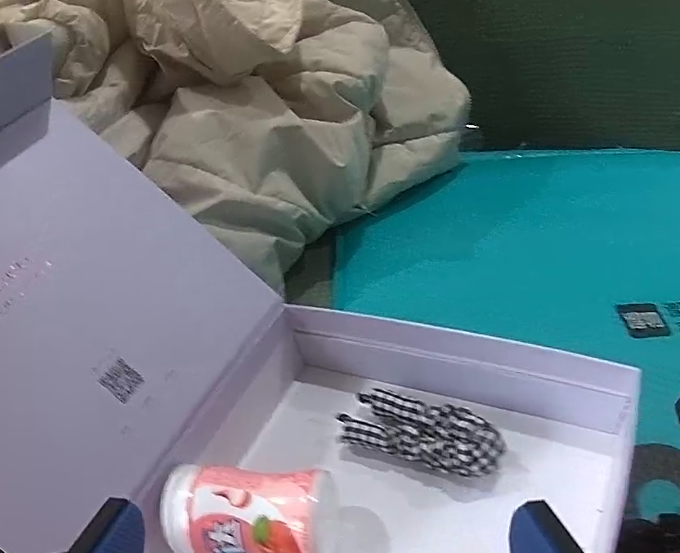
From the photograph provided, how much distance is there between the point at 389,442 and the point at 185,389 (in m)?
0.118

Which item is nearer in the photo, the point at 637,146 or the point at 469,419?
the point at 469,419

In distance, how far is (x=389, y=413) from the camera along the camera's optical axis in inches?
11.28

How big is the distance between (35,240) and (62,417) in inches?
4.09

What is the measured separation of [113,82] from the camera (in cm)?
37.6

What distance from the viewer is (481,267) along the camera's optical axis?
41.3 cm

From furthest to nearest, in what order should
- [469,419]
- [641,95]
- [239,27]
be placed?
[641,95] > [239,27] > [469,419]

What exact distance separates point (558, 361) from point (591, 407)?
3.7 cm

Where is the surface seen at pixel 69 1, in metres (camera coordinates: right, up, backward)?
(-0.232, 0.256, -0.351)

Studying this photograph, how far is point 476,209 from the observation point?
488 millimetres

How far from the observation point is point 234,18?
1.125 ft

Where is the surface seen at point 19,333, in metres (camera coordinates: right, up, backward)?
(-0.170, -0.024, -0.227)

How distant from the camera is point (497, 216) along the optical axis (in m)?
0.473

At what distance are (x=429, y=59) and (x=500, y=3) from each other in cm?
12.0

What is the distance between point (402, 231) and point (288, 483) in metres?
0.302

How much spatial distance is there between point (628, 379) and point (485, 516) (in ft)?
0.343

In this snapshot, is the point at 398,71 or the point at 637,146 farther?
the point at 637,146

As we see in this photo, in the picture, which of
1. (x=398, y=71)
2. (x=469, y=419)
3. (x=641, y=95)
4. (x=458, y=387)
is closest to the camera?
(x=469, y=419)

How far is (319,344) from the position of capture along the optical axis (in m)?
0.333

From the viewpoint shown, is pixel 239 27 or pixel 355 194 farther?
pixel 355 194

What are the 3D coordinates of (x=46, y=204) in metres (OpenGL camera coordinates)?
(-0.174, 0.050, -0.265)

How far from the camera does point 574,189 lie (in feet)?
1.627

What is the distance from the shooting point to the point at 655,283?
365 millimetres
